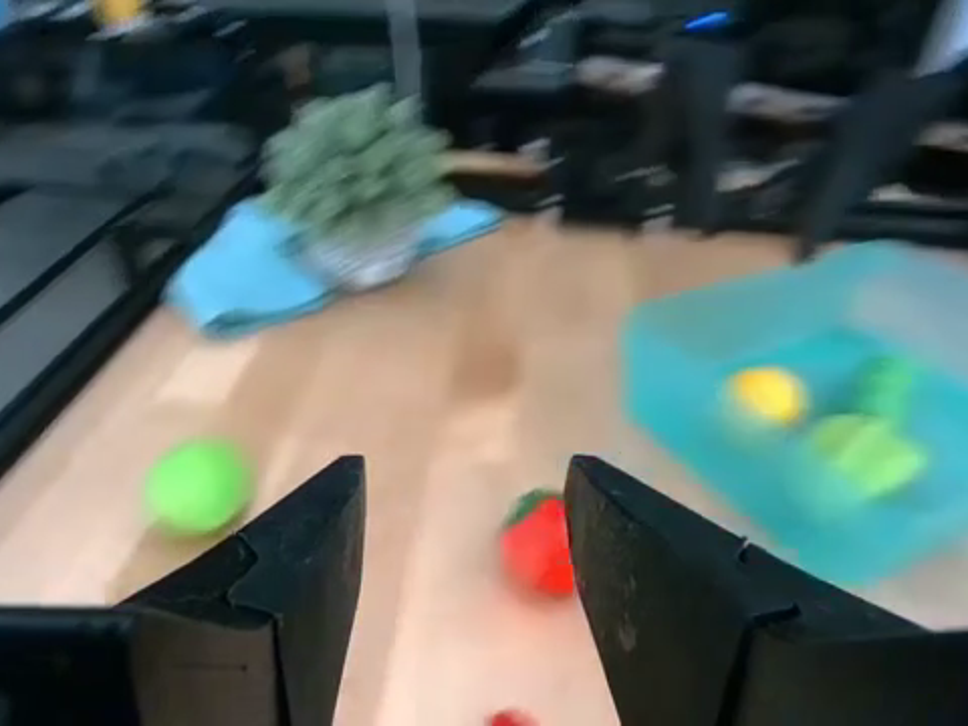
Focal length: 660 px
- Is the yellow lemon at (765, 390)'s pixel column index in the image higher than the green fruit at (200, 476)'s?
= yes
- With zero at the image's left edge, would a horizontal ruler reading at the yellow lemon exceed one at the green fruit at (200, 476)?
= yes
